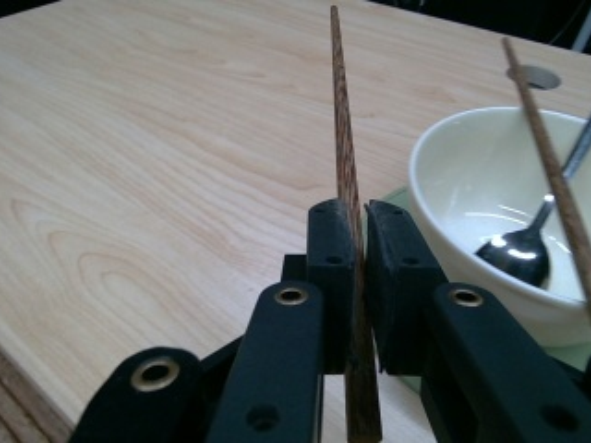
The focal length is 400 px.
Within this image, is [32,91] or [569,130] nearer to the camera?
[569,130]

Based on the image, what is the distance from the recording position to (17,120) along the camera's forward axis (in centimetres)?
33.7

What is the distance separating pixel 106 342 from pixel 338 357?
0.510 feet

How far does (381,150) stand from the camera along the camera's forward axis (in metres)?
0.29

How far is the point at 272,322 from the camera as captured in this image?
65 millimetres

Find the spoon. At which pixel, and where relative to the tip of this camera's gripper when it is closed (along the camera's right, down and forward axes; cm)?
(534,229), offset (9.9, -0.2, 7.5)

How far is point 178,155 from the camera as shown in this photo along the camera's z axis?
29.6 cm

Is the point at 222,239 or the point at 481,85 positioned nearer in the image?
the point at 222,239

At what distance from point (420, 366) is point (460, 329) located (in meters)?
0.02

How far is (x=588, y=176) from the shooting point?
0.635 feet

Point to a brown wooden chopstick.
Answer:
(346, 159)

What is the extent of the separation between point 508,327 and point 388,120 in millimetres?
281

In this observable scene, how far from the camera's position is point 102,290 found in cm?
21.8

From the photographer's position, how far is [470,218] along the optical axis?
220 millimetres

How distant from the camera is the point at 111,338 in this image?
0.20 metres

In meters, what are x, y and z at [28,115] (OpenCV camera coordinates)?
(-0.218, -0.087, 0.342)

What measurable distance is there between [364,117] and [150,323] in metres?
0.22

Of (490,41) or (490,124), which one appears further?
(490,41)

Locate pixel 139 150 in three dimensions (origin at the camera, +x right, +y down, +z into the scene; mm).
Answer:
(-114, -52, 302)
